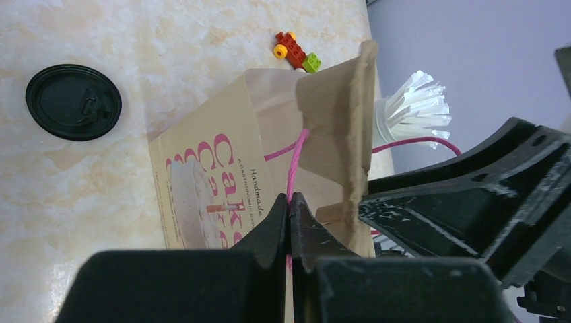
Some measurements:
Can you estimate how far the surface at (438, 33) is from the surface at (35, 241)? Give it in centimetres.
approximately 96.6 cm

Please report the distance between the lens and the surface at (254, 235). Give it in centimetres.
approximately 9.1 cm

Who is nearer to the camera, the surface at (227, 123) or the surface at (64, 75)?
the surface at (227, 123)

Say whether the surface at (122, 173) sits closer to the lens than the surface at (488, 229) does. Return a boolean.
false

Guess how far the surface at (35, 241) is from the lens. Give it in centimetres.
approximately 32.8 cm

The surface at (438, 33) is how far from the camera? Give it in centimetres.
approximately 80.8 cm

In the actual world, the surface at (254, 235) is how far from the surface at (227, 123)? Give it in centimetres.
approximately 16.6 cm

In the actual world, the surface at (64, 75) is how far from the surface at (488, 229)? Give it in centimetres.
approximately 45.0 cm

